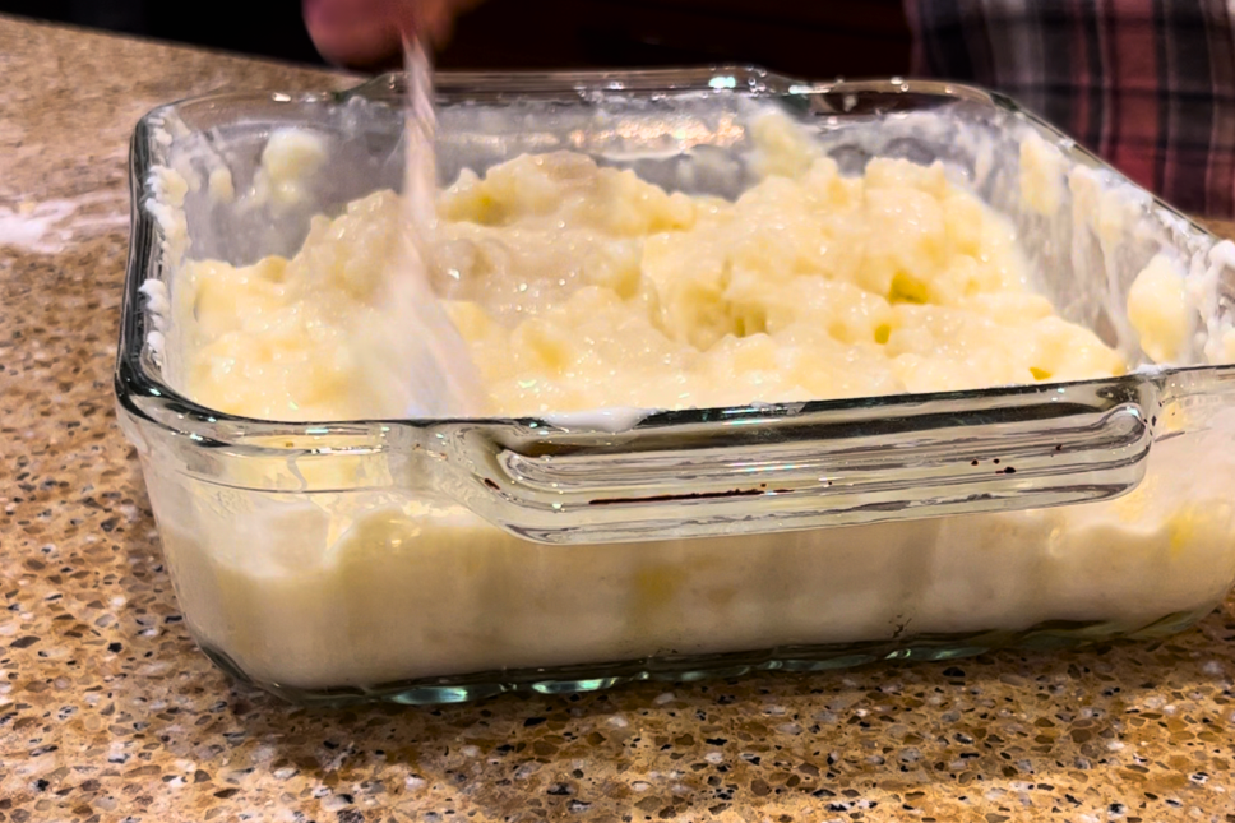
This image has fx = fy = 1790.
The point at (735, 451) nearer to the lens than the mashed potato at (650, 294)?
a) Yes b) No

a

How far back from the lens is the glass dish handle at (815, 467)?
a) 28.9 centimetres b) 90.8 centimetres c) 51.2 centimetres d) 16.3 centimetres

a

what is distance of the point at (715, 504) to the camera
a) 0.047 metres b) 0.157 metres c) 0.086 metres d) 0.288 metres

d

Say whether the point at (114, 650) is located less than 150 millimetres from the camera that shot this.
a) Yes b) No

b

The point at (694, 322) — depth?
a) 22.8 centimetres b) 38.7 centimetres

b

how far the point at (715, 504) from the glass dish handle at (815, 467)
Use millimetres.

17 millimetres.

